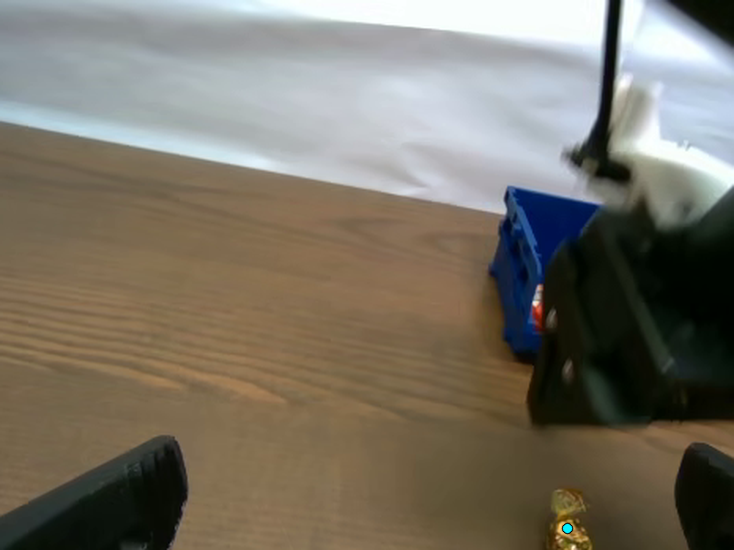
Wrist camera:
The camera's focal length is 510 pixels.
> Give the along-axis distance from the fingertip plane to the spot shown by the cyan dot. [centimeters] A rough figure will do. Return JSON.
{"estimate_cm": 11}
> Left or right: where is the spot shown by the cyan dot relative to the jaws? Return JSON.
{"estimate": "right"}
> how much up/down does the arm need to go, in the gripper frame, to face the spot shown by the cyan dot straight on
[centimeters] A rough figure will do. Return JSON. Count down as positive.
{"down_cm": 16}
